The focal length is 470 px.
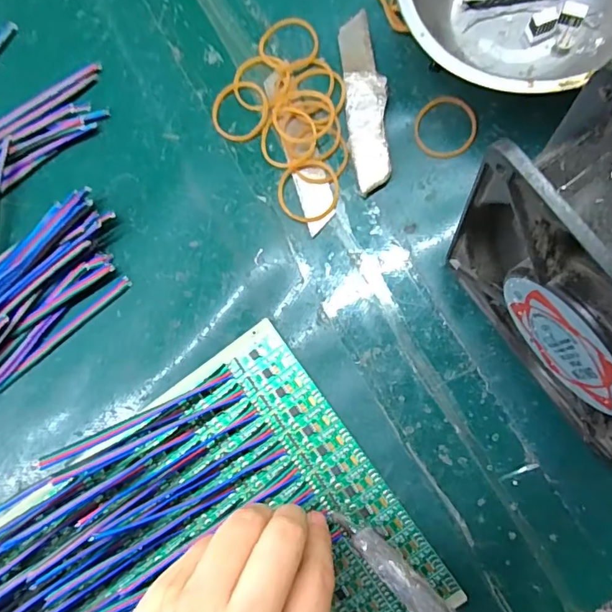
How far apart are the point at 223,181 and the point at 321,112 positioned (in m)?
0.066

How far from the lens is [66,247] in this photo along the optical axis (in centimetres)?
27.0

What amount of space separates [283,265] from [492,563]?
17.8 centimetres

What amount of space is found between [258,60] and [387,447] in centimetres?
22.3

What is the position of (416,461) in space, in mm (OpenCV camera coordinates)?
(54, 76, 222)

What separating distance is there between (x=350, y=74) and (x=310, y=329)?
0.140 m

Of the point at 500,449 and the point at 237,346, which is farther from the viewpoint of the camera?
the point at 237,346

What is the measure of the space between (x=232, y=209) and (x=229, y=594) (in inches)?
7.31

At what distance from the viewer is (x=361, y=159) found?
251 millimetres

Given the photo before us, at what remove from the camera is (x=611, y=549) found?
0.650ft

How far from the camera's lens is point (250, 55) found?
277 millimetres

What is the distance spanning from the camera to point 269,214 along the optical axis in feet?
0.847

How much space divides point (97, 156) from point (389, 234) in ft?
0.578

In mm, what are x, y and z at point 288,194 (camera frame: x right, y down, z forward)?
(-9, -59, 258)

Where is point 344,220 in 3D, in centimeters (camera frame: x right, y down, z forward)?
(2.1, -4.5, 25.2)

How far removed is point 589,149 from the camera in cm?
13.1

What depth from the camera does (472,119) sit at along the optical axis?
246mm

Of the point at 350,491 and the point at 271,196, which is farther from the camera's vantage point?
the point at 271,196

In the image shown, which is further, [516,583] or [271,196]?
[271,196]

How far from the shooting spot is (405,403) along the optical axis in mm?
229

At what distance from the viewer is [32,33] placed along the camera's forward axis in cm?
31.1
